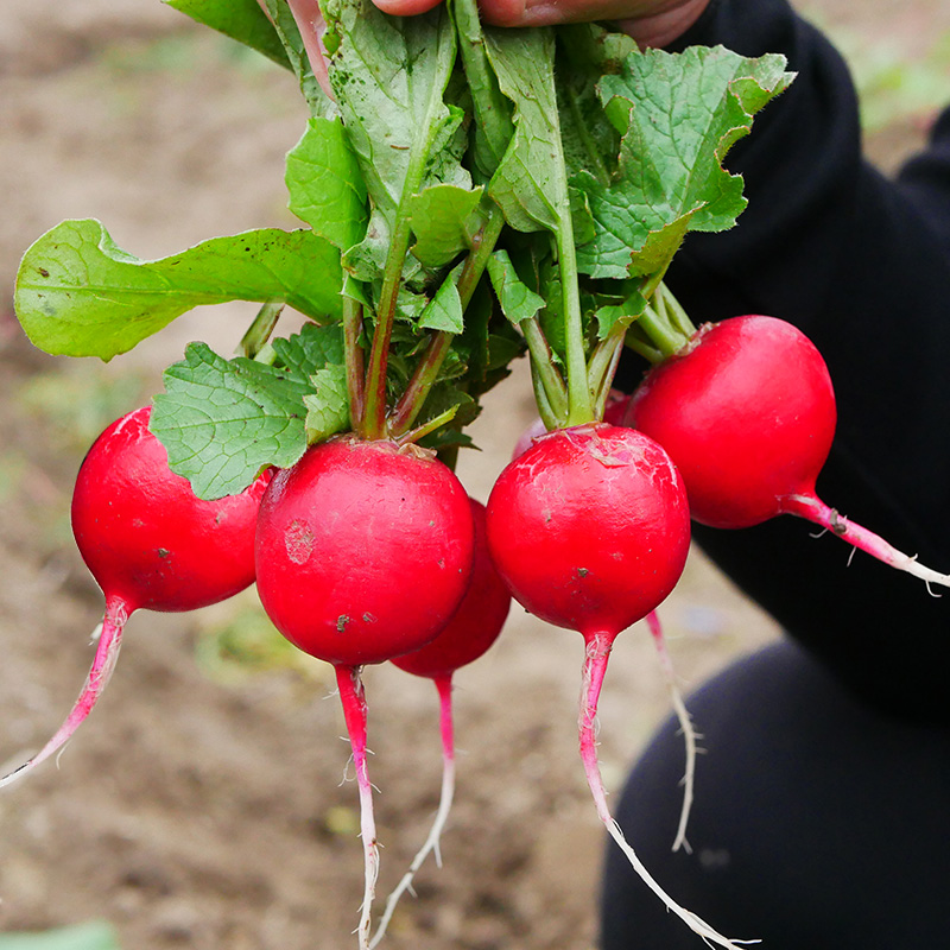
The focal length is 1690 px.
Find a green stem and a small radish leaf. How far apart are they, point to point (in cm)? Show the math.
Green stem: at (444, 337), depth ≈ 30.8 cm
Small radish leaf: at (164, 289), depth ≈ 30.7 cm
Gap across the image ≈ 5.2 cm
Depth gap = 30.8 - 30.7 = 0.1 cm
Straight-line distance = √(gap across the image² + depth gap²) = √(5.2² + 0.1²) = 5.2 cm
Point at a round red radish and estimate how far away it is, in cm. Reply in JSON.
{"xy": [363, 550], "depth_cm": 30.2}
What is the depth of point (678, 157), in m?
0.32
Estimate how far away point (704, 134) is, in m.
0.32
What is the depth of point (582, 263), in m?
0.32
